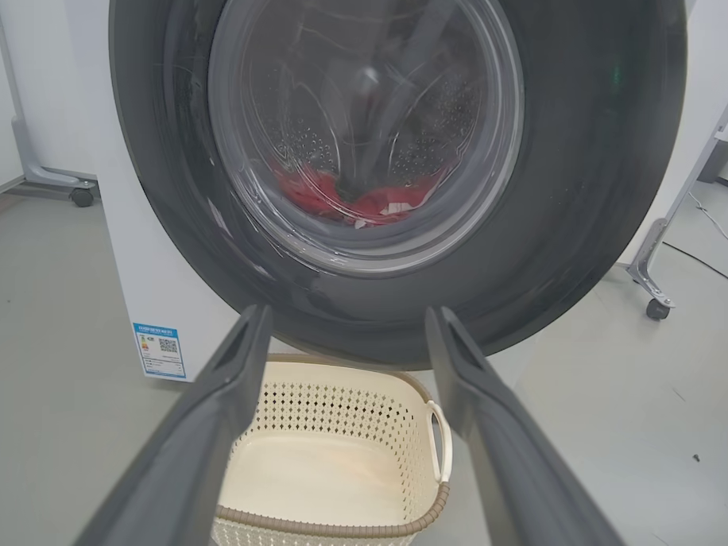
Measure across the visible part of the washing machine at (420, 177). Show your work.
True size ≈ 50.1 cm
Opposite edges: (98, 177), (661, 177)
Apparent size = 661 − 98 = 563 px
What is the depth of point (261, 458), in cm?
52.7
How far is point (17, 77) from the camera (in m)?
0.88
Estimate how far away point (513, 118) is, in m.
0.38
